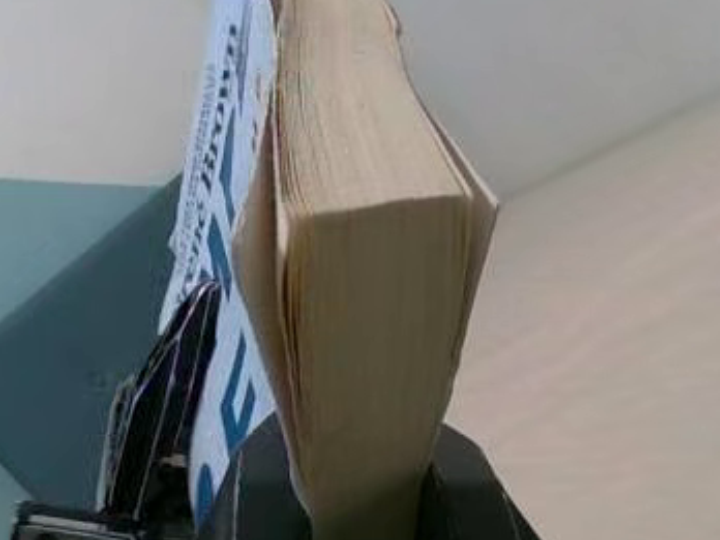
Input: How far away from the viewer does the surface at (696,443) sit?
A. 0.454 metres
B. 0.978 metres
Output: A
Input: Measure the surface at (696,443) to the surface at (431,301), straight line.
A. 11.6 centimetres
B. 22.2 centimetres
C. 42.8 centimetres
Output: C
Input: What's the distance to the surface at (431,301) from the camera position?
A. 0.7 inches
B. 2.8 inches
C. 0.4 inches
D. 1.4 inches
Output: B
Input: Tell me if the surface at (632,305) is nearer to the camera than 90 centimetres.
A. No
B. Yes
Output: B
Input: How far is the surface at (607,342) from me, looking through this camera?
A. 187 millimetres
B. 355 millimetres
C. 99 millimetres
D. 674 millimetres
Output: D
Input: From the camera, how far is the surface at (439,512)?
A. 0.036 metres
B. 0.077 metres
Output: B
